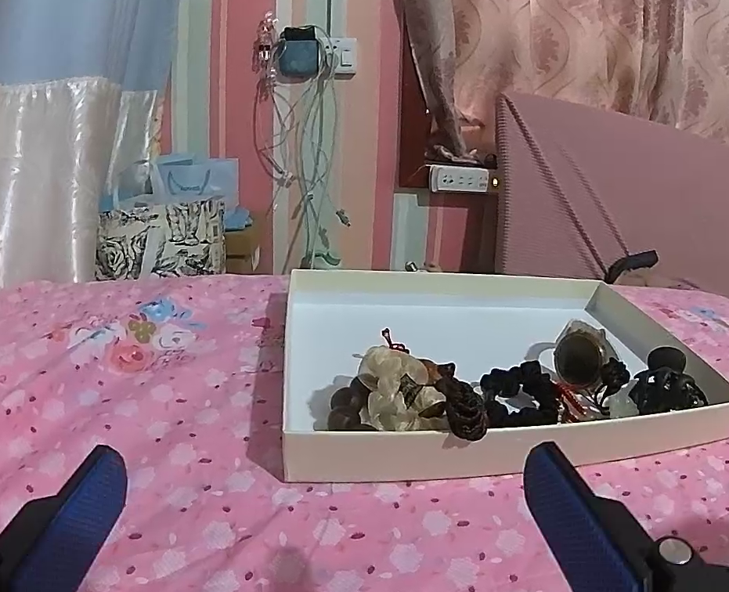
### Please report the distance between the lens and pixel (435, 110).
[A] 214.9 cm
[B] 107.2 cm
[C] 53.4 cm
B

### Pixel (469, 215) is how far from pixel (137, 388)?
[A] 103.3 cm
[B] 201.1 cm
A

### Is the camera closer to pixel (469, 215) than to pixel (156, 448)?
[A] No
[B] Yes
A

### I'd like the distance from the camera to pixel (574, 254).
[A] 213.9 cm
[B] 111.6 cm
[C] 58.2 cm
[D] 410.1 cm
B

